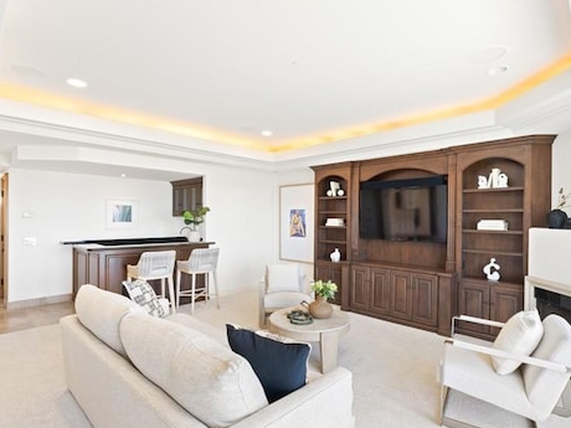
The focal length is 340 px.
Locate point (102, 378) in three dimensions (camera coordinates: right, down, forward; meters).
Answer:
(-1.07, 0.98, 2.06)

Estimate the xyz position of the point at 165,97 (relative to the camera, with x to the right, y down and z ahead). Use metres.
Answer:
(-1.30, -1.28, 3.84)

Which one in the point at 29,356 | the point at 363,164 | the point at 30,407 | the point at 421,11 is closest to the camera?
the point at 421,11

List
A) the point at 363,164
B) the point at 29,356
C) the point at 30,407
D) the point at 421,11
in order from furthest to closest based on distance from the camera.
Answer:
the point at 363,164 > the point at 29,356 > the point at 30,407 > the point at 421,11

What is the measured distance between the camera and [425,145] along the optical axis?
14.5ft

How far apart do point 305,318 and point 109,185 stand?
5.06 metres

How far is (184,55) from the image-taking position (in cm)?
282

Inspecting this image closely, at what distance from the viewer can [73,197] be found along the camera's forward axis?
20.6 feet

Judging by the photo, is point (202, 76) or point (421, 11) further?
point (202, 76)

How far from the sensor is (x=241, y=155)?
6.02 metres

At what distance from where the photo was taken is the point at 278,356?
1640mm

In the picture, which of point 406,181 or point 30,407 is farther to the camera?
point 406,181

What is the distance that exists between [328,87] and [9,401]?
12.6 ft

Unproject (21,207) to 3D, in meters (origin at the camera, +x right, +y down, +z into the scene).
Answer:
(-4.22, -0.09, 5.78)

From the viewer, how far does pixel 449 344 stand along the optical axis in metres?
2.45

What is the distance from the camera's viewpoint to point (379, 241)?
5.45 m

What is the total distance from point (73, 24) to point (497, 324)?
12.8ft

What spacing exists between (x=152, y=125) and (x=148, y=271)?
2072 mm

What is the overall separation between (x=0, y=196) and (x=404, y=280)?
24.4ft

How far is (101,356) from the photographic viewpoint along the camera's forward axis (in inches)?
81.9

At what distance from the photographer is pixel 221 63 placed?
9.68 ft

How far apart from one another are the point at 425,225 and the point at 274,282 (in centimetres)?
227
